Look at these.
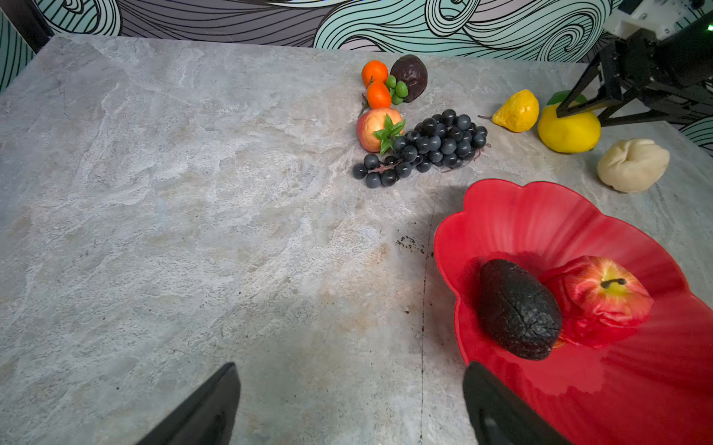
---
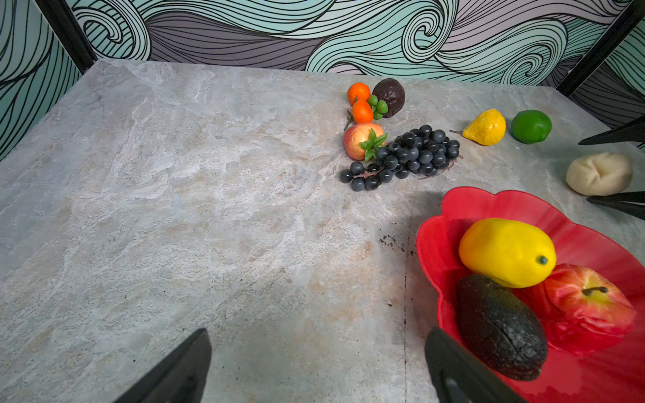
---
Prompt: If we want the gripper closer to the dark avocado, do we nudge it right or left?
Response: right

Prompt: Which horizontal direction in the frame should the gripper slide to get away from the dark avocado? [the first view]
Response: left

